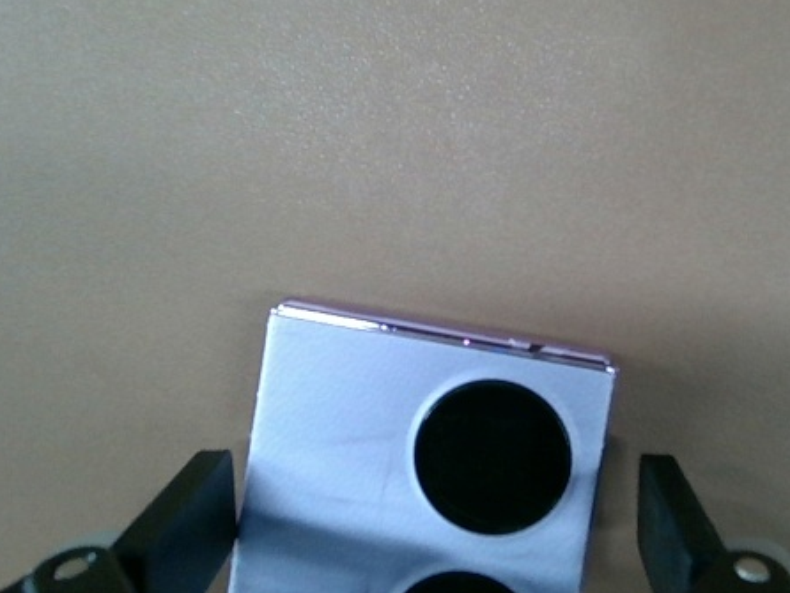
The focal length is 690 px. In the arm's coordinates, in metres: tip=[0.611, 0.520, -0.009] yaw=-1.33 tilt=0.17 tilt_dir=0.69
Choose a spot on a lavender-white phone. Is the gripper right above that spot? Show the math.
Lavender-white phone: pixel (425, 475)
Spot straight below the gripper: (444, 471)
Gap right in the image ≈ -0.001 m
Gap up in the image ≈ 0.006 m
Image right, in the arm's axes = (cos(yaw), sin(yaw)) = (cos(-1.33), sin(-1.33)) = (0.238, -0.971)
Image up, in the arm's axes = (-sin(yaw), cos(yaw)) = (0.971, 0.238)
Move = gap right × image right + gap up × image up = -0.001 × (0.238, -0.971) + 0.006 × (0.971, 0.238) = (0.006, 0.002) m
New position = tip + move = (0.611, 0.520) + (0.006, 0.002) = (0.617, 0.522) m
Distance to move = √(0.006² + 0.002²) = 0.006 m
Lined up (within 0.02 m)? 0.006 < 0.02, so yes
